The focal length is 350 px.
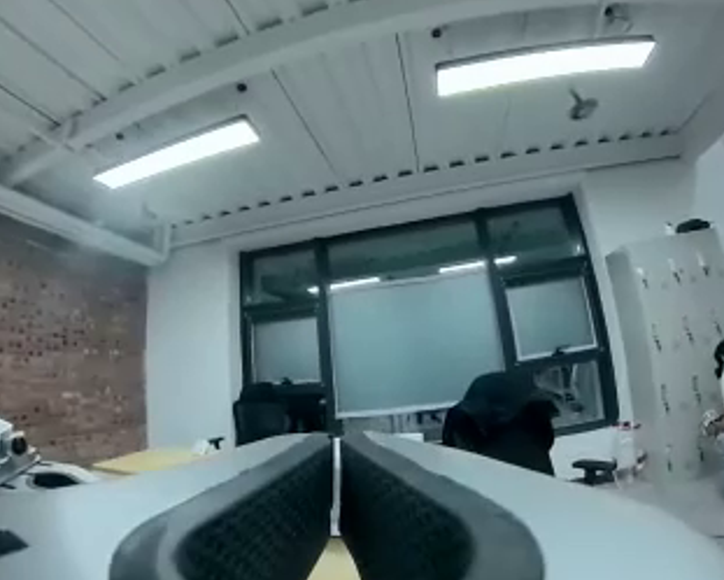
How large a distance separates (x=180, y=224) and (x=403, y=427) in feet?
10.87

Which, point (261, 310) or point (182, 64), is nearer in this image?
point (182, 64)

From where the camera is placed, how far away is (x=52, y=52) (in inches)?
49.71

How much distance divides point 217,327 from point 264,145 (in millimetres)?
2017

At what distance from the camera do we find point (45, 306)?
8.178 feet

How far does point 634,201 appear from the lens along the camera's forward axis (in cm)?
287.5

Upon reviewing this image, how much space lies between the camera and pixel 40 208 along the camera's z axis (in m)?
2.17

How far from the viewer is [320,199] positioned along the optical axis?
3.46 metres

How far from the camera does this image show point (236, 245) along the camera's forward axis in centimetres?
381.2

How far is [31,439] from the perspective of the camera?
216.2cm

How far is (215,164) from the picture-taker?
2702mm

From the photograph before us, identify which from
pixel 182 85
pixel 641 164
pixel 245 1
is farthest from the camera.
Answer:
pixel 641 164

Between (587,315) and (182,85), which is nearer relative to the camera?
(182,85)

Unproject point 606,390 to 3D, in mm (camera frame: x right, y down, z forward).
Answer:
(2356, 994, 3015)

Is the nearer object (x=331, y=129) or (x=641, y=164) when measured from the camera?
(x=331, y=129)

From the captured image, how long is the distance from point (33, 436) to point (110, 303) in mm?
1560

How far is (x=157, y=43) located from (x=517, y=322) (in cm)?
359.5

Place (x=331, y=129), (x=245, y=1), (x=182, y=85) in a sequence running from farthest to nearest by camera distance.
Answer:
1. (x=331, y=129)
2. (x=182, y=85)
3. (x=245, y=1)

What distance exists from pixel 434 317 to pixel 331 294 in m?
1.10

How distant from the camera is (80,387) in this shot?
276.0 cm

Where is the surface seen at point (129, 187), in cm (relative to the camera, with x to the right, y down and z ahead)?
(-216.8, -93.1, 278.5)

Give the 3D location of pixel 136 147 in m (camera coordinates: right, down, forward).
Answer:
(-1.732, -1.074, 2.251)

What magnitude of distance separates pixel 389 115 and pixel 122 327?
3489 mm
